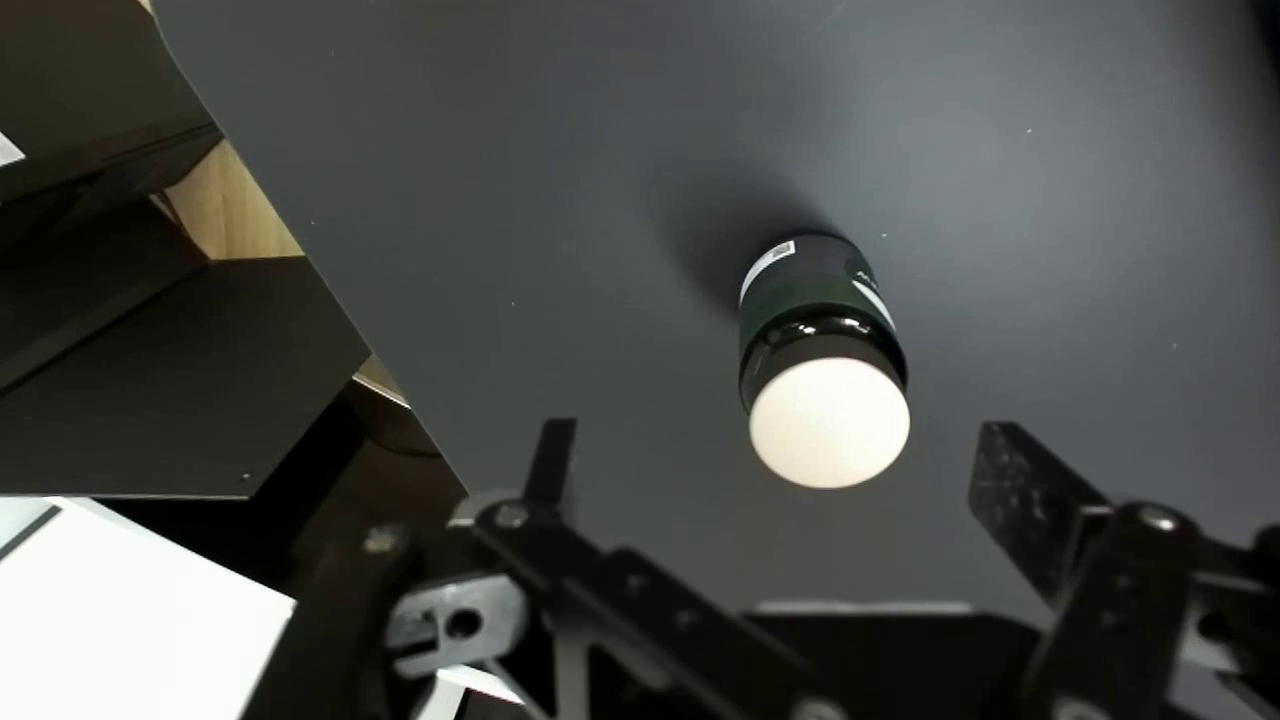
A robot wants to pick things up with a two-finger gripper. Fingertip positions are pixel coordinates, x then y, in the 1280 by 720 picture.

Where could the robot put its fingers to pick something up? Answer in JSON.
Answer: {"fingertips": [[716, 395], [936, 359]]}

